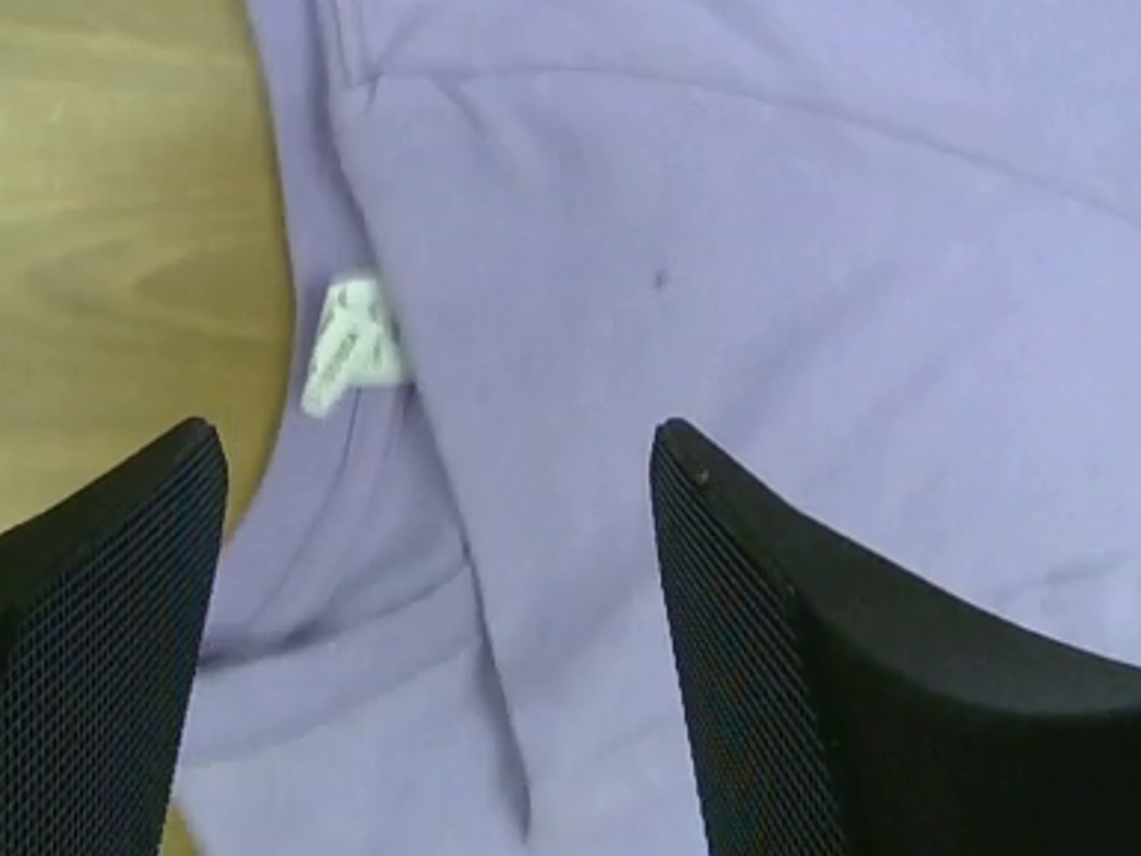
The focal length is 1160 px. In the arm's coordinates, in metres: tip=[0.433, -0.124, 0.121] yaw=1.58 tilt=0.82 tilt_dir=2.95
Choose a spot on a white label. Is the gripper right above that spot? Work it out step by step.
White label: at (357, 345)
Spot straight below the gripper: (345, 332)
Offset right in the image ≈ 0.002 m
Offset up in the image ≈ -0.003 m
Image right, in the arm's axes = (cos(yaw), sin(yaw)) = (cos(1.58), sin(1.58)) = (-0.009, 1.000)
Image up, in the arm's axes = (-sin(yaw), cos(yaw)) = (-1.000, -0.009)
Move = offset right · image right + offset up · image up = 0.002 · (-0.009, 1.000) + (-0.003) · (-1.000, -0.009) = (0.003, 0.002) m
Goal = tip + move = (0.433, -0.124) + (0.003, 0.002) = (0.436, -0.122) m
Distance to move = √(0.003² + 0.002²) = 0.004 m
Lined up (within 0.02 m)? 0.004 < 0.02, so yes
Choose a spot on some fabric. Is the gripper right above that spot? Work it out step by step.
Fabric: at (955, 155)
Spot straight below the gripper: (345, 332)
Offset right in the image ≈ 0.152 m
Offset up in the image ≈ 0.041 m
Image right, in the arm's axes = (cos(yaw), sin(yaw)) = (cos(1.58), sin(1.58)) = (-0.009, 1.000)
Image up, in the arm's axes = (-sin(yaw), cos(yaw)) = (-1.000, -0.009)
Move = offset right · image right + offset up · image up = 0.152 · (-0.009, 1.000) + 0.041 · (-1.000, -0.009) = (-0.042, 0.152) m
Goal = tip + move = (0.433, -0.124) + (-0.042, 0.152) = (0.391, 0.028) m
Distance to move = √((-0.042)² + 0.152²) = 0.158 m
Lined up (within 0.02 m)? 0.158 ≥ 0.02, so no
